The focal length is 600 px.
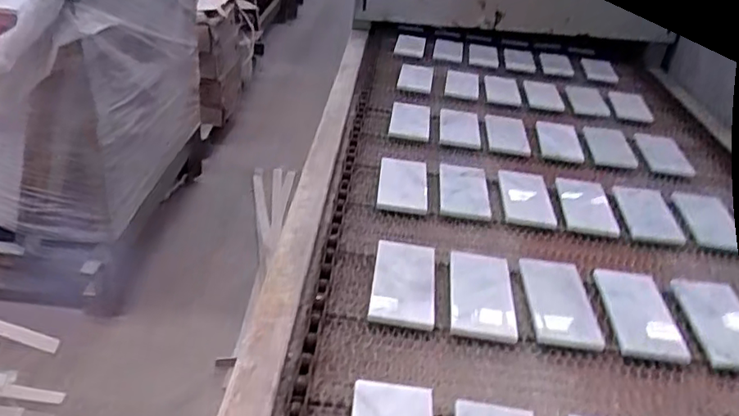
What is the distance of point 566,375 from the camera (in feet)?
2.319

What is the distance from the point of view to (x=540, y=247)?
0.946 meters

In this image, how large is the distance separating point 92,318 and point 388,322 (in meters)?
1.526

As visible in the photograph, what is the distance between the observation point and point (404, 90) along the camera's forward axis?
5.018 ft

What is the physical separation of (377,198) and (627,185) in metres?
0.534

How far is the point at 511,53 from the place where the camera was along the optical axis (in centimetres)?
207.3

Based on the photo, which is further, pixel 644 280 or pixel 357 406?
pixel 644 280

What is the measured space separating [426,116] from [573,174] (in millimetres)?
352

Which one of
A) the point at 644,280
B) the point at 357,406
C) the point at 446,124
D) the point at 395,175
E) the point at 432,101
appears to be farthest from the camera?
the point at 432,101

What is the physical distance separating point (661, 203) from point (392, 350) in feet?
2.187

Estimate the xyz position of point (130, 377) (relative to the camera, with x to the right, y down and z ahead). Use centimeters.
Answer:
(-69.5, 49.4, 173.8)

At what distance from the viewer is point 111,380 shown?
5.625ft

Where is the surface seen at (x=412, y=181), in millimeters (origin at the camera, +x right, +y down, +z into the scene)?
(77, -47, 1065)

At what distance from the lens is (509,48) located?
6.870 ft

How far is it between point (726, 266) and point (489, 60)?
1.130 m

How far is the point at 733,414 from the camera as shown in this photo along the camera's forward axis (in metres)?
0.684

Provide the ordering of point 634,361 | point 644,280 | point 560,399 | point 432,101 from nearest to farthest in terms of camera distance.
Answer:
point 560,399 → point 634,361 → point 644,280 → point 432,101

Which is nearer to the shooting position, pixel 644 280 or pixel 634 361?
pixel 634 361

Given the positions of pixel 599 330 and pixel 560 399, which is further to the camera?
pixel 599 330

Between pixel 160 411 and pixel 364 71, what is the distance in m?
1.081

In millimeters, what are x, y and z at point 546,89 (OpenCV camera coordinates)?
(512, -341, 1724)

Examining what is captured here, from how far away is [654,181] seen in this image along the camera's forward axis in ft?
3.975

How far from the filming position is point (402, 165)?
1131mm
